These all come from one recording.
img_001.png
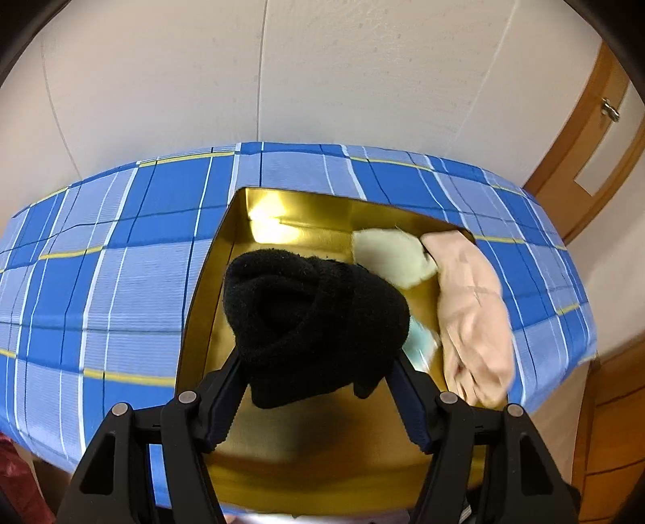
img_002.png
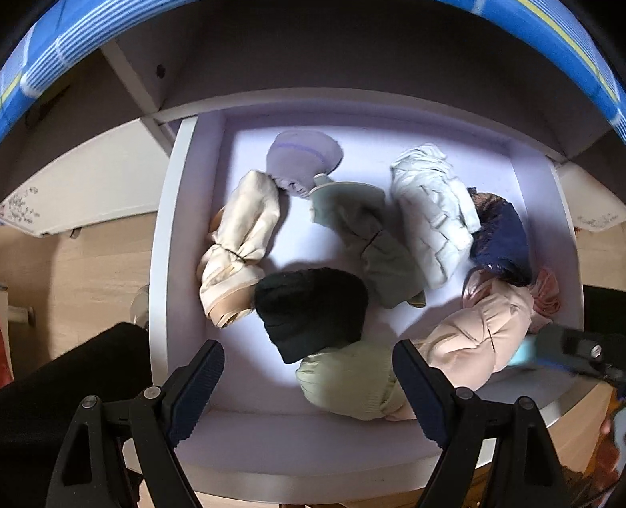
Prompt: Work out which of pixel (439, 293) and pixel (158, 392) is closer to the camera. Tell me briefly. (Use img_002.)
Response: Pixel (158, 392) is nearer the lens.

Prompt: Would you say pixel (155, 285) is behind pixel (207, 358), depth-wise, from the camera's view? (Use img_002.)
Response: Yes.

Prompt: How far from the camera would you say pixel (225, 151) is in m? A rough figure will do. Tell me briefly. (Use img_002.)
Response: Around 0.32 m.

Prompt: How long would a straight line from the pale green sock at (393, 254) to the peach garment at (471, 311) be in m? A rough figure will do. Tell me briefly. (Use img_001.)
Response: Best guess: 0.10 m.

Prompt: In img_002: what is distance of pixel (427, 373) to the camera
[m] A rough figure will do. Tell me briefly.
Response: 0.08 m, roughly.

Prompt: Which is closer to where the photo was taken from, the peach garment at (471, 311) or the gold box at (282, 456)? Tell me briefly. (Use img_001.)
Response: The gold box is the nearer one.

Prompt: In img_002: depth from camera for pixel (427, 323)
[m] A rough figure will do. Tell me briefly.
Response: Its depth is about 0.28 m.

